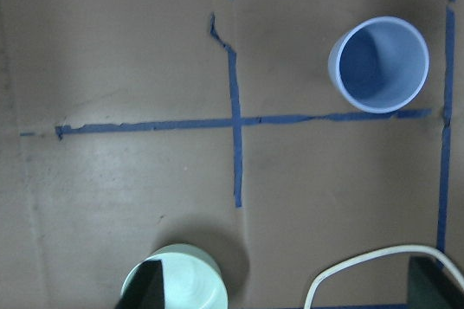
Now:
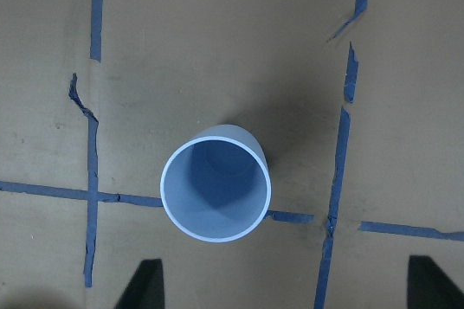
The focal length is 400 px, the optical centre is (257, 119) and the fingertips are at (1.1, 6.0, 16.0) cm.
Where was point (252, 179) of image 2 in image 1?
[376, 83]
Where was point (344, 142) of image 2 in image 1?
[452, 38]
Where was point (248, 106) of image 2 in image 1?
[365, 18]
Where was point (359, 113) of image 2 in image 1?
[462, 10]
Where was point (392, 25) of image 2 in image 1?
out of view
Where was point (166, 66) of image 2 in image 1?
out of view
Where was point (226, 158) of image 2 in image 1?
[351, 68]
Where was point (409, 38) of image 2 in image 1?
out of view
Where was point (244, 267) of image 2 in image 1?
[375, 165]
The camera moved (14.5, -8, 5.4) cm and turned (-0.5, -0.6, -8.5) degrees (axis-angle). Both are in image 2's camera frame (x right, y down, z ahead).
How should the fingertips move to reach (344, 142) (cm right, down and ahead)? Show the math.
Same point in image 1: (452, 38)
Lens distortion: small
With the camera's turn undone = (452, 38) rotated by (0.5, 0.6, 8.5) degrees = (468, 64)
Disparity in x = 468 - 344 = 124 px
Pixels from centre = 468 - 257 = 211 px
Depth = (focal length * move right - pixels from centre * move ahead) / disparity = (400 * 14.5 - 211 * 5.4) / 124 = (5800 - 1139.4) / 124 = 4660.6 / 124 = 37.6 cm
Right of the camera = (x - centre x) * depth / focal length = (344 - 257) * 37.6 / 400 = 8.2 cm
Down from the camera = (y - centre y) * depth / focal length = (142 - 119) * 37.6 / 400 = 2.2 cm
Offset = (right, down, depth) - fingertips = (8.2, 2.2, 37.6) - (1.1, 6.0, 16.0) = (7.1, -3.8, 21.6) cm
Would the fingertips close on that exact spot? no
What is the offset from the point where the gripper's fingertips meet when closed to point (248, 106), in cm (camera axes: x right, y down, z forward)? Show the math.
Same point in image 1: (365, 18)
Lens distortion: small
With the camera's turn undone = (365, 18) rotated by (0.5, 0.6, 8.5) degrees = (384, 31)
Disparity in x = 384 - 248 = 136 px
Pixels from centre = 384 - 257 = 127 px
Depth = (focal length * move right - pixels from centre * move ahead) / disparity = (400 * 14.5 - 127 * 5.4) / 136 = (5800 - 685.8) / 136 = 5114.2 / 136 = 37.6 cm
Right of the camera = (x - centre x) * depth / focal length = (248 - 257) * 37.6 / 400 = -0.8 cm
Down from the camera = (y - centre y) * depth / focal length = (106 - 119) * 37.6 / 400 = -1.2 cm
Offset = (right, down, depth) - fingertips = (-0.8, -1.2, 37.6) - (1.1, 6.0, 16.0) = (-1.9, -7.2, 21.6) cm
Would the fingertips close on that exact spot? no
